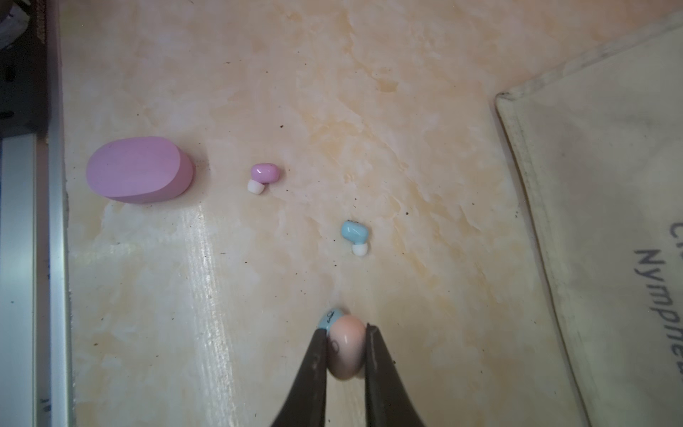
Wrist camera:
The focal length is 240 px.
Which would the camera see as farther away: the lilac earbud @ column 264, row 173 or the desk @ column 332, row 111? The desk is more distant.
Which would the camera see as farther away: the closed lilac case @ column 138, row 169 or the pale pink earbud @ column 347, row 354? The closed lilac case is more distant.
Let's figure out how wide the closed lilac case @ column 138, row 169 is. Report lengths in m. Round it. Best guess: 0.04 metres.
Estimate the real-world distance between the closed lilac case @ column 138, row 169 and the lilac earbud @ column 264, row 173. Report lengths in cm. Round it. They're about 8 centimetres apart.
